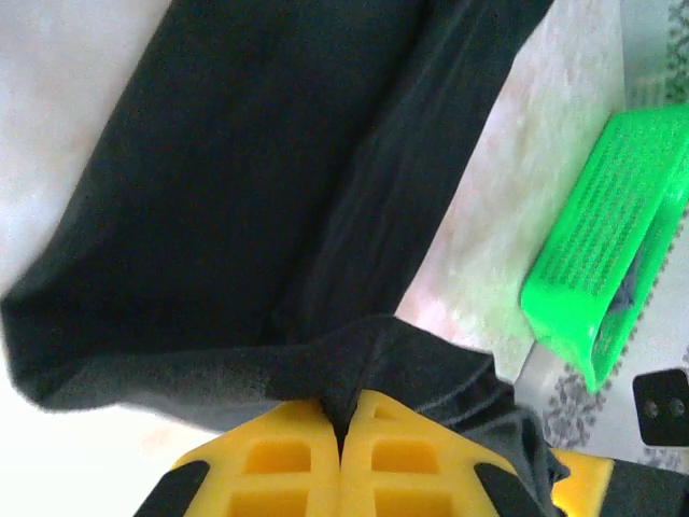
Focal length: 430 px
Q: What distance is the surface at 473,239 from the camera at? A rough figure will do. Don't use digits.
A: Thirty-nine centimetres
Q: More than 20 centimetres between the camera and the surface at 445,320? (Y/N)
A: Y
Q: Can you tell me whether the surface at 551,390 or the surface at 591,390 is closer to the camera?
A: The surface at 591,390
